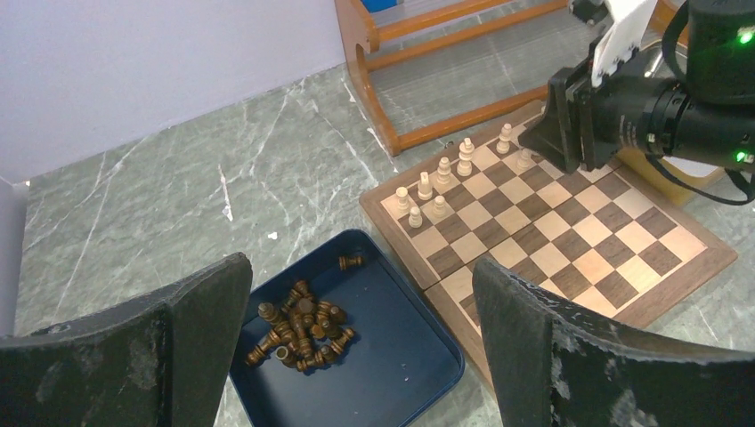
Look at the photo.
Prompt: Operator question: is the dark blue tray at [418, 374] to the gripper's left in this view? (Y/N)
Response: N.

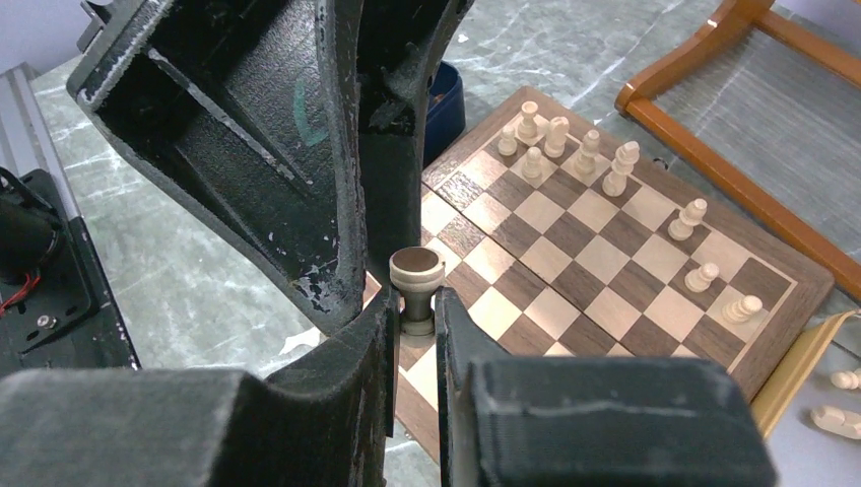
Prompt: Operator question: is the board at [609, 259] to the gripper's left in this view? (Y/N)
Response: N.

